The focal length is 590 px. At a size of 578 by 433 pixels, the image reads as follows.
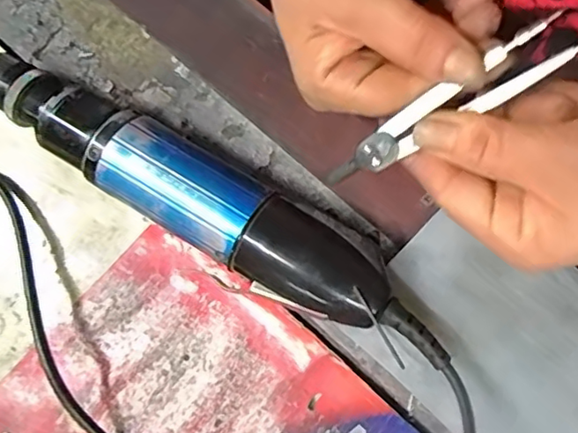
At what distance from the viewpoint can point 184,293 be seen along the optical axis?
11.49 inches

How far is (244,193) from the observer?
0.849 ft

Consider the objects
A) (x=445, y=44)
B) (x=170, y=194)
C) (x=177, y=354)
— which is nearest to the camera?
(x=445, y=44)

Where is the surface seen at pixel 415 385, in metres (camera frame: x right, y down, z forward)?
(0.058, 0.077, 0.268)

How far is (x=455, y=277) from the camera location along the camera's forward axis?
27.0 cm

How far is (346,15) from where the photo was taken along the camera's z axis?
21.8cm

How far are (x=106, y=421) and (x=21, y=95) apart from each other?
15.3cm

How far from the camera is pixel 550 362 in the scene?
257 millimetres

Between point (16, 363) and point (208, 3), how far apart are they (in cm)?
19.7

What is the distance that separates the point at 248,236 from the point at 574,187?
12.9cm

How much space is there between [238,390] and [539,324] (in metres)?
0.142

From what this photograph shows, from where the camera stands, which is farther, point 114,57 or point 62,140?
point 114,57

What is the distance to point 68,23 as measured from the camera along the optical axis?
320 mm

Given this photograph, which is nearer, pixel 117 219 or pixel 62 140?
pixel 62 140

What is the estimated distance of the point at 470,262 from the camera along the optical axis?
27.1 centimetres

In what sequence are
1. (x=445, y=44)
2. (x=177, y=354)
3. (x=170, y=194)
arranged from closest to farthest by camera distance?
(x=445, y=44) < (x=170, y=194) < (x=177, y=354)

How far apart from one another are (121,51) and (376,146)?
0.153m

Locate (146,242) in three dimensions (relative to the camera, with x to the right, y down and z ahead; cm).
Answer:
(-6.7, 1.2, 29.7)

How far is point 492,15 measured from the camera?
22.6cm

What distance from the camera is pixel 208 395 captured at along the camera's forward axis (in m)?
0.284

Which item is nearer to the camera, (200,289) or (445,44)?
(445,44)

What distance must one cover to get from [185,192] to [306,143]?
69mm

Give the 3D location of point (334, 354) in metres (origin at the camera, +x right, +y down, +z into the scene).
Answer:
(0.022, 0.064, 0.278)
